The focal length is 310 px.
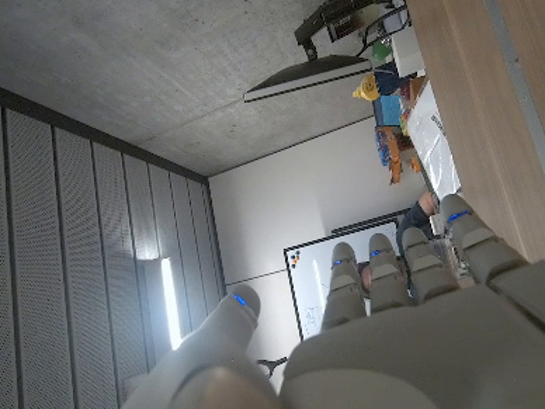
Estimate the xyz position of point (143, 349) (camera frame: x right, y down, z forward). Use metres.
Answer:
(-0.695, 0.736, 1.739)

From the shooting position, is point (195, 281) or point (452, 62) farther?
point (195, 281)

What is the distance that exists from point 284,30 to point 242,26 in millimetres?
196

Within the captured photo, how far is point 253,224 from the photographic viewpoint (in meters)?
2.610

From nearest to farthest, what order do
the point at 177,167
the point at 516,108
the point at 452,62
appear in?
1. the point at 516,108
2. the point at 452,62
3. the point at 177,167

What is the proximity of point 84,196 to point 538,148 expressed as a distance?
6.224ft

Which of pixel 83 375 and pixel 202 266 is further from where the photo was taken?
pixel 202 266

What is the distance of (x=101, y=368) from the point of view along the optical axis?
1504mm

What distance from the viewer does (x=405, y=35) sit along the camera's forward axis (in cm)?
71.0

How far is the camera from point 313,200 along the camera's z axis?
245.0cm

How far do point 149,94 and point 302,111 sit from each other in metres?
0.945

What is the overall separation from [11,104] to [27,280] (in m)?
0.719

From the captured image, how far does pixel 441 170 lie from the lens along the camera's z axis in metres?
0.641

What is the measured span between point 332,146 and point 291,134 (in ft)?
1.103

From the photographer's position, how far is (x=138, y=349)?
171.0 centimetres

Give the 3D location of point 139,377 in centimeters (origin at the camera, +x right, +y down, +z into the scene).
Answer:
(-68.5, 83.5, 164.9)

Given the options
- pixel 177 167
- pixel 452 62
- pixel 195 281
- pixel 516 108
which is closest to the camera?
pixel 516 108

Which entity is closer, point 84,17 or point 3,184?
point 84,17

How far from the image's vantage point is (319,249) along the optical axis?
2.069 metres

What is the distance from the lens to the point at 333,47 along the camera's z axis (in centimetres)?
169.0

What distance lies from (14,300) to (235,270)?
1.482 metres

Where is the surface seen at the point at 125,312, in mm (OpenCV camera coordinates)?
(-771, 536, 1711)

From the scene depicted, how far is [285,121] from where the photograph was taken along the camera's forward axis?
2235mm
